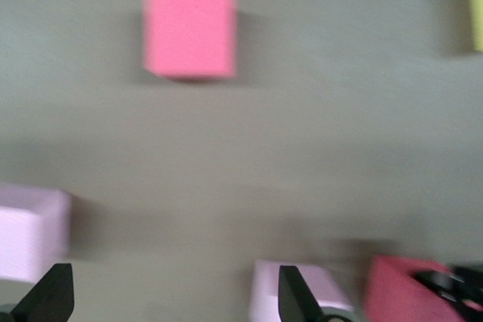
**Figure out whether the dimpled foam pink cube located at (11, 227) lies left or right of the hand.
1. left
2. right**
1

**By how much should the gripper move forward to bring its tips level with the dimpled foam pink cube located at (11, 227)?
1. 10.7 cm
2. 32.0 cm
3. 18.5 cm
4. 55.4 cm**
1

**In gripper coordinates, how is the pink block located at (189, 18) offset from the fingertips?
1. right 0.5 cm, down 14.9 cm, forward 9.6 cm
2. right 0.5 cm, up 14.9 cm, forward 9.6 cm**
2

